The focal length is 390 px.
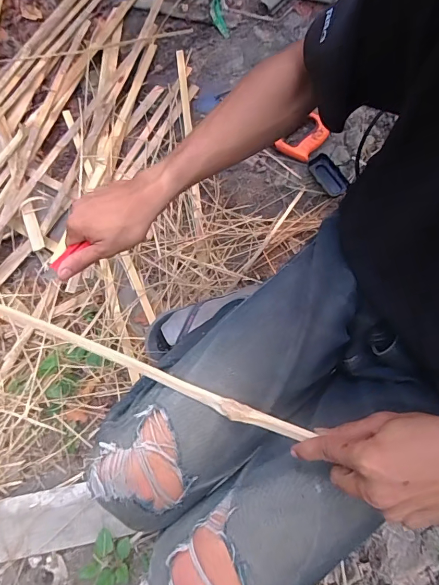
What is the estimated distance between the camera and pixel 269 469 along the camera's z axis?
1.314ft

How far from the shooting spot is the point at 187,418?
0.40m

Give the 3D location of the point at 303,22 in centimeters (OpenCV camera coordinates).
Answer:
(20.5, -65.9, 92.1)

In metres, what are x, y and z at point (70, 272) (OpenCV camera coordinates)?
(-0.171, -0.023, 0.461)

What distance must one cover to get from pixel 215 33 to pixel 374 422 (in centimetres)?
98.0

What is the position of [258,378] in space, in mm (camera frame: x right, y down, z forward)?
(41, 90, 414)

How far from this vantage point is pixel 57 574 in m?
0.79

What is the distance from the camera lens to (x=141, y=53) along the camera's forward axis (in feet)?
3.09

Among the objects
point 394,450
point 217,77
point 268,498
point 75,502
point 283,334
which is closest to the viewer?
point 394,450

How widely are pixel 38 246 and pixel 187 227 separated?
32.0 centimetres

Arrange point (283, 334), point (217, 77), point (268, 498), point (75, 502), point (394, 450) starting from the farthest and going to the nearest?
point (217, 77), point (75, 502), point (283, 334), point (268, 498), point (394, 450)

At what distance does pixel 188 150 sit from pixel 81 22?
81.7 centimetres

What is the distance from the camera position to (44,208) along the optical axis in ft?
2.93

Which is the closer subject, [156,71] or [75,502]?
[75,502]

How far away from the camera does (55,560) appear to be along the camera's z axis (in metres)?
0.80

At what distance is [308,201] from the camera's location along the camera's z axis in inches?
33.69

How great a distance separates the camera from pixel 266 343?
1.403 ft

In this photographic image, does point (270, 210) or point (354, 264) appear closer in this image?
point (354, 264)

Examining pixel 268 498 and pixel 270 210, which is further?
pixel 270 210

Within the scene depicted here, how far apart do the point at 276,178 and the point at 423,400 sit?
0.60 m

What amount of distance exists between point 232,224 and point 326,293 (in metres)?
0.45

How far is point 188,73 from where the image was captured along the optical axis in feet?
3.12

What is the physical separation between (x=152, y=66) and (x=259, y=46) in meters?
0.27
